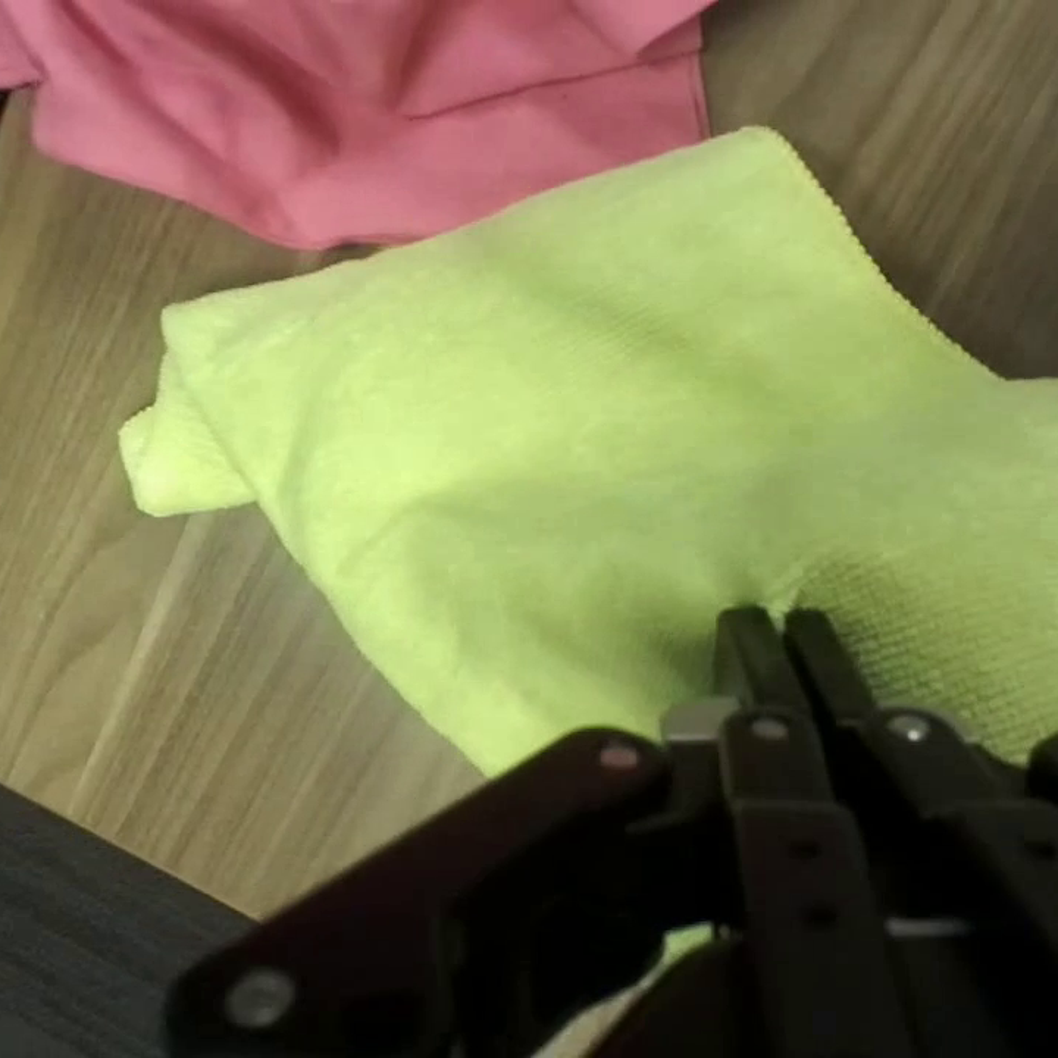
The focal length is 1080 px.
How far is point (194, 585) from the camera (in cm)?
34.5
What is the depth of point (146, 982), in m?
1.193
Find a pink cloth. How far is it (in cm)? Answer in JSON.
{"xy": [346, 119], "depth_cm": 31.2}
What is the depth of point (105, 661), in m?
0.353
